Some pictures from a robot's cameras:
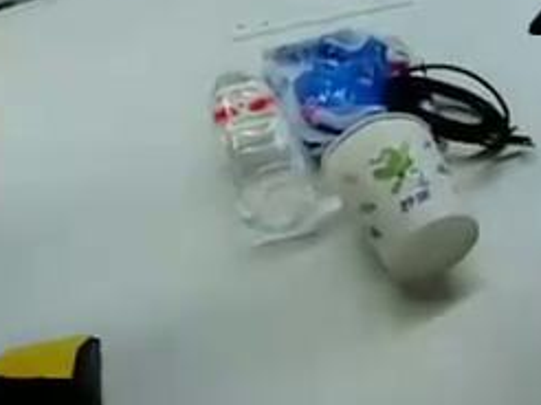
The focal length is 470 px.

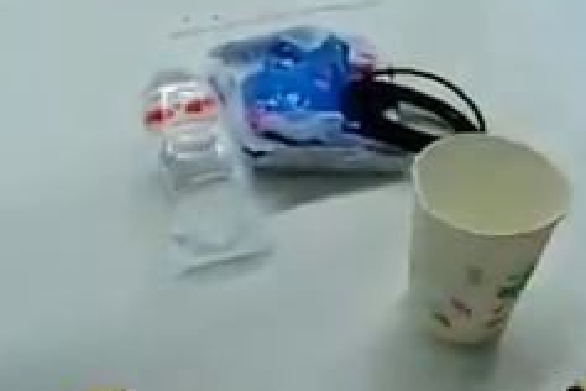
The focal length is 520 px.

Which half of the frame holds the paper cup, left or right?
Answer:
right
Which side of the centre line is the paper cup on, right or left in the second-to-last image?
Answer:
right
